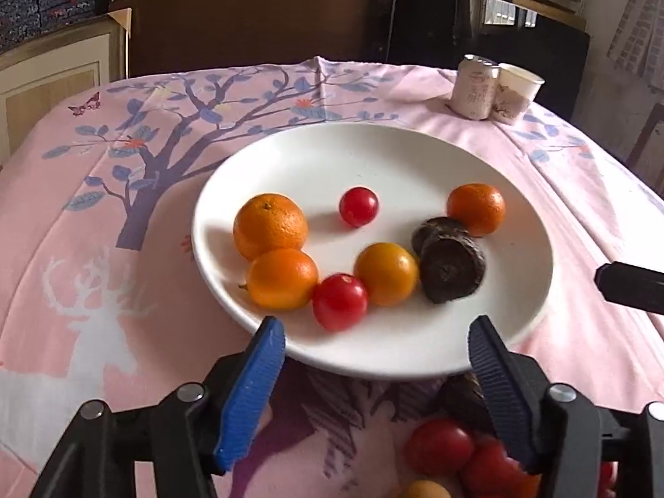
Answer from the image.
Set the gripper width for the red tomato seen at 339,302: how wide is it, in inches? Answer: roughly 1.2 inches
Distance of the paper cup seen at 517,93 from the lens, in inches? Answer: Approximately 18.9 inches.
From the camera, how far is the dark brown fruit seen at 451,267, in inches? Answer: I'd say 8.3 inches.
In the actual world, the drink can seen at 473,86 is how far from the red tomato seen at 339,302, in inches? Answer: About 16.4 inches apart.
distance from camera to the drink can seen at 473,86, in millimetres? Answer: The camera is 475 millimetres from the drink can seen at 473,86.
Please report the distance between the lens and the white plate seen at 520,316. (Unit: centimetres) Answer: About 19.9 centimetres from the camera.
